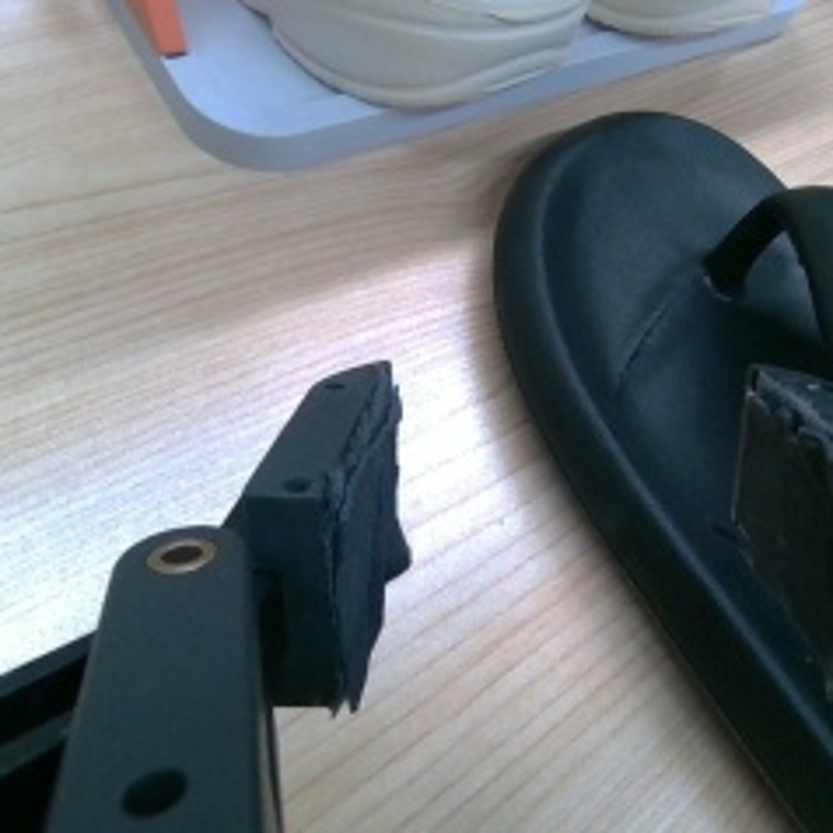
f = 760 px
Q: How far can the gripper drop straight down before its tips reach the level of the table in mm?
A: The tips are 65 mm up.
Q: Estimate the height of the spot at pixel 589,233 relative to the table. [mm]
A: It's 18 mm up.
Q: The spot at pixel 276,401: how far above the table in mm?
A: Its height is 0 mm.
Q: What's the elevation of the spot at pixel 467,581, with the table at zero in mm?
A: Its height is 0 mm.
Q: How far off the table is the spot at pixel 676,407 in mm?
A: Its height is 15 mm.
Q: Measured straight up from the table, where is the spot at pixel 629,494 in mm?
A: It's 19 mm up.
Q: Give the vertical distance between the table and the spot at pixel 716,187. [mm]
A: It's 19 mm up.
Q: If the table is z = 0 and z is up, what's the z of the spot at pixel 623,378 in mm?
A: It's 16 mm up.
